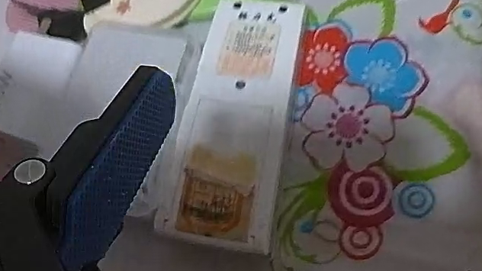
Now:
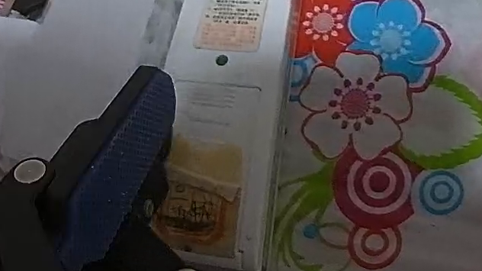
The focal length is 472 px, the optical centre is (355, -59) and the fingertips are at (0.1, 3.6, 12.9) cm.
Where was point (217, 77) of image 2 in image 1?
[236, 98]
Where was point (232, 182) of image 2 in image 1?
[247, 182]
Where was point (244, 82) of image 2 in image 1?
[258, 103]
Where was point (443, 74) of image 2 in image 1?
[421, 105]
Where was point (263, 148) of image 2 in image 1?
[273, 157]
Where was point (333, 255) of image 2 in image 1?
[326, 247]
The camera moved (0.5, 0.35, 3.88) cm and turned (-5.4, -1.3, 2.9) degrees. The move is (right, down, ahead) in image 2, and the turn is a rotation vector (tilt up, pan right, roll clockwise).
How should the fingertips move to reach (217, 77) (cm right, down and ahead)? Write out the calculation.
Match in image 1: (236, 98)
Lens distortion: large, but it mostly cancels out here
Corrected for the turn = (236, 98) rotated by (5.4, 1.3, -2.9) degrees = (257, 55)
Parallax in x = 257 - 217 = 40 px
Pixels from centre = 257 - 355 = -98 px
Depth = (focal length × move right - pixels from centre × move ahead) / parallax = (472 × 0.5 - (-98) × 3.88) / 40 = (236 - (-380.24)) / 40 = 616.24 / 40 = 15.4 cm
Right of the camera ≈ -4.8 cm
Down from the camera ≈ 4.7 cm
Offset = (right, down, depth) - fingertips = (-4.8, 4.7, 15.4) - (0.1, 3.6, 12.9) = (-4.9, 1.1, 2.5) cm
Between the fingers? no
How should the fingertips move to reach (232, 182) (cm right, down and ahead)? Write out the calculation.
Match in image 1: (247, 182)
Lens distortion: too large to triangulate
Depth by eye ≈ 12.5 cm
Right of the camera ≈ -3.7 cm
Down from the camera ≈ 7.2 cm
Offset = (right, down, depth) - fingertips = (-3.7, 7.2, 12.5) - (0.1, 3.6, 12.9) = (-3.8, 3.6, -0.4) cm
Between the fingers? no
